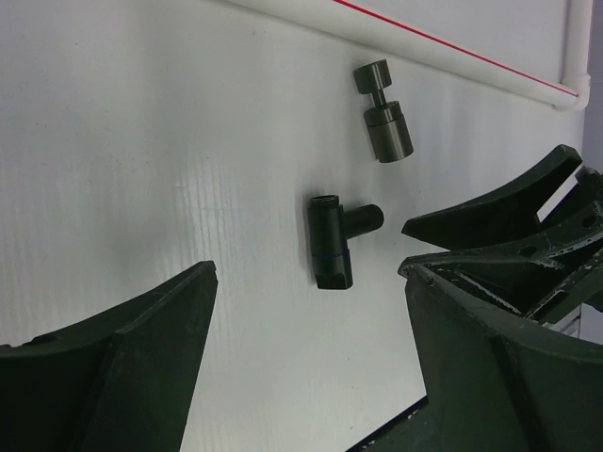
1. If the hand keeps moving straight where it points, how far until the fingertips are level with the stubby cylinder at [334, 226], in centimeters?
7 cm.
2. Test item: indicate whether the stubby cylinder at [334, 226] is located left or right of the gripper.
Right.
